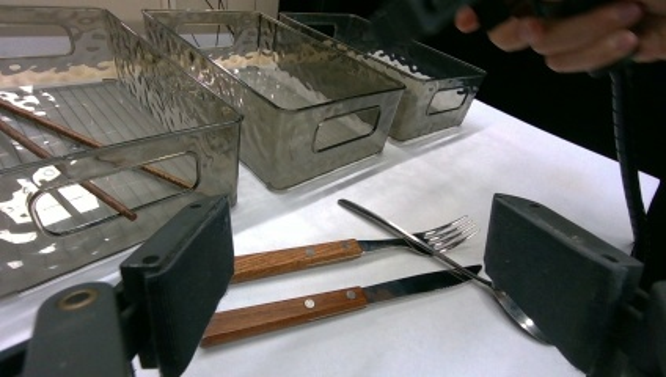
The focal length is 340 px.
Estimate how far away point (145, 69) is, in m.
0.316
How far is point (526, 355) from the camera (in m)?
0.211
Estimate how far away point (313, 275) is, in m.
0.228
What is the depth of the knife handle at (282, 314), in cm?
19.0
